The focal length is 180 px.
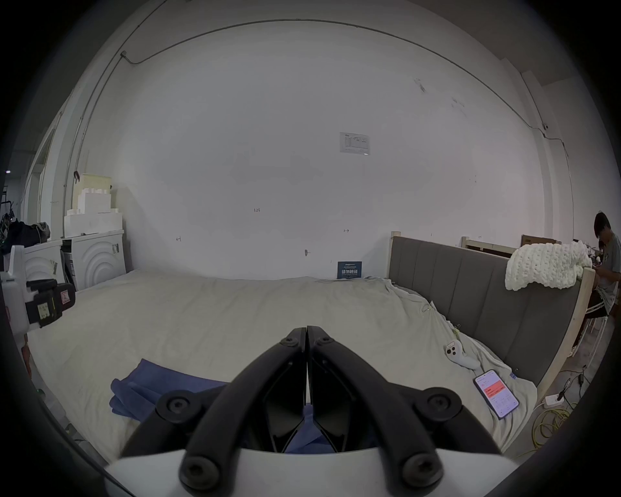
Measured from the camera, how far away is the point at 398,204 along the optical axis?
1.236 metres

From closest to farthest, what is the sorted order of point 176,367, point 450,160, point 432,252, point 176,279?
point 176,367 → point 432,252 → point 176,279 → point 450,160

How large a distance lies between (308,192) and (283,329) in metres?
0.881

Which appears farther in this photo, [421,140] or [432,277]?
[421,140]

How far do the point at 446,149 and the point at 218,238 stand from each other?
201.3 cm

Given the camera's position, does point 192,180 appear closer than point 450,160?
Yes

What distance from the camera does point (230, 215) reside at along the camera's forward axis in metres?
1.171

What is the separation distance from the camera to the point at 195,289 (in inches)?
35.00

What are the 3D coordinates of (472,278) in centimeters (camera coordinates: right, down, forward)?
(56.1, 10.1, 47.4)

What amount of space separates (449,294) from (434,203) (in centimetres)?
98.3

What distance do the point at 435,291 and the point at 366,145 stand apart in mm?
1062

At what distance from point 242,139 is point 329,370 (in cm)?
139.8

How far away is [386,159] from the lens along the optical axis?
1.180 metres

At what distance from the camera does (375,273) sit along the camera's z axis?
4.246 feet

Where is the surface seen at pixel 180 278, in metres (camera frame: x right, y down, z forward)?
(-0.879, 0.199, 1.033)

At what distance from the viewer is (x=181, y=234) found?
1160mm

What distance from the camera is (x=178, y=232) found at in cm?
115.7

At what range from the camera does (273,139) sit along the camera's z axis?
1109 mm

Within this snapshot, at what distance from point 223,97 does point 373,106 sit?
46.42 inches

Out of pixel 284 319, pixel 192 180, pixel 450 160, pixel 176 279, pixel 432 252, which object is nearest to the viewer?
pixel 284 319

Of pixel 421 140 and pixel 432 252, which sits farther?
pixel 421 140

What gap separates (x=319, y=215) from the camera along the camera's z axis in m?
1.214

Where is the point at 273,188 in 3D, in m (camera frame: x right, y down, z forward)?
(-0.246, -0.400, 1.166)
